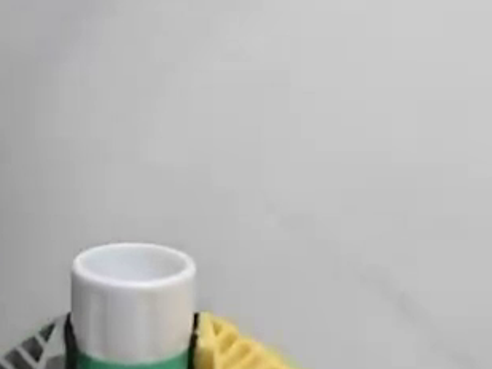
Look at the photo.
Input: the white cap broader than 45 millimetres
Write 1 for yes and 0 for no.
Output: 0
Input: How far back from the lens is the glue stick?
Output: Approximately 118 millimetres
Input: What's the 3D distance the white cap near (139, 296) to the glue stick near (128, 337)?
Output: Approximately 7 millimetres
